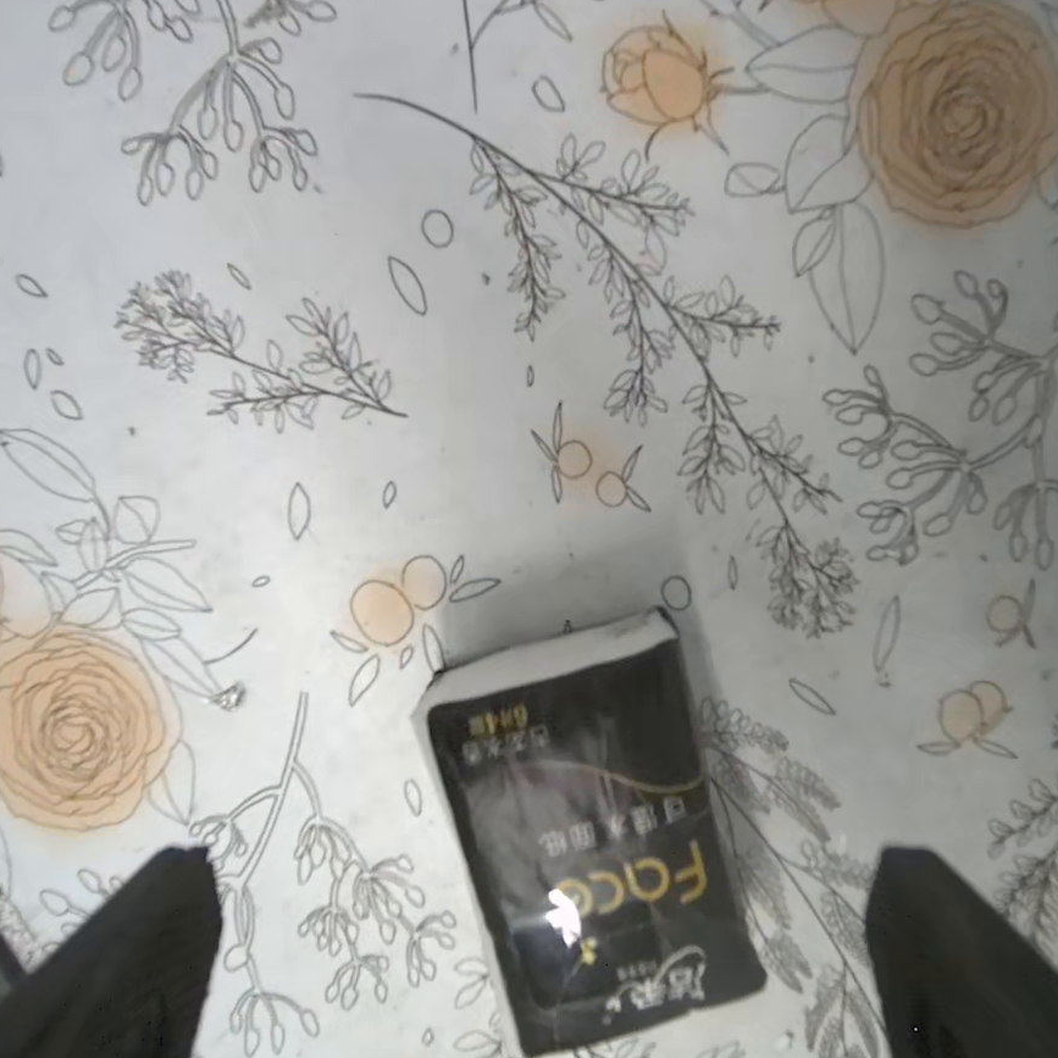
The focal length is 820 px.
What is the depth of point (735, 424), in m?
0.16
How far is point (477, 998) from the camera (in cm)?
16.6
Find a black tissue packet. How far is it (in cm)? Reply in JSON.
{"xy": [593, 837], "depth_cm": 13.8}
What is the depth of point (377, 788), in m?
0.16
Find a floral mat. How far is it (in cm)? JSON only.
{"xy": [1032, 453], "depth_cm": 15.6}
